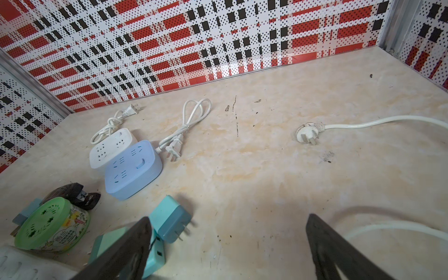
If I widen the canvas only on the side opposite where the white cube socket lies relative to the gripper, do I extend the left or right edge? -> right
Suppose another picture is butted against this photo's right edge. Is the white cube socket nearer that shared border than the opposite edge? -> no
